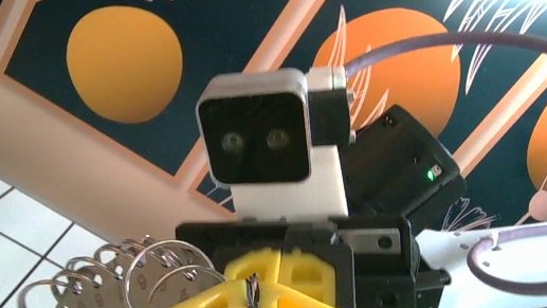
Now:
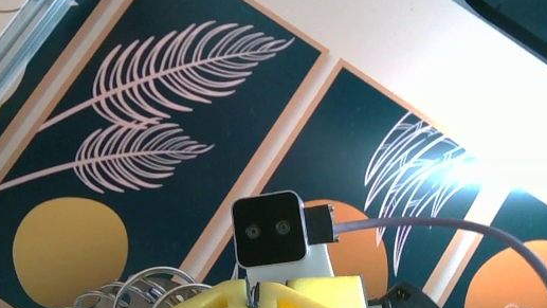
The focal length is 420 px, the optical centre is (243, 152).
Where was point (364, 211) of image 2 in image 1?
[443, 22]
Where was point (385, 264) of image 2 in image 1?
[457, 81]
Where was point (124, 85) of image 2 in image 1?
out of view
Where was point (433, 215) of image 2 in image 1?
[522, 30]
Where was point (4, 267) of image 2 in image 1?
[62, 80]
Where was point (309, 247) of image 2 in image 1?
moved
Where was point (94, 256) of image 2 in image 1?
[149, 69]
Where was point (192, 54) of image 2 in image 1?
out of view
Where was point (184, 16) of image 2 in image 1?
out of view
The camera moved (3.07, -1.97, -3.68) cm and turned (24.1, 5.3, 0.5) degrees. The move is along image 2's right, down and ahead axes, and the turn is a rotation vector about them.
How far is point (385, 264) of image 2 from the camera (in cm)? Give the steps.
Same point in image 1: (457, 81)
Lens distortion: small
With the camera's turn undone = (457, 81) rotated by (-24.1, -5.3, -0.5) degrees = (413, 258)
Disparity in x = 413 - 385 = 28 px
Pixels from centre = 413 - 243 = 170 px
Depth = (focal length * move right - pixels from centre * move ahead) / disparity = (420 * 3.07 - 170 * (-3.68)) / 28 = (1289.4 - (-625.6)) / 28 = 1915 / 28 = 68.4 cm
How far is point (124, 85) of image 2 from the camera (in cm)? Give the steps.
Same point in image 1: out of view, so can't triangulate
Depth by eye: about 67.8 cm
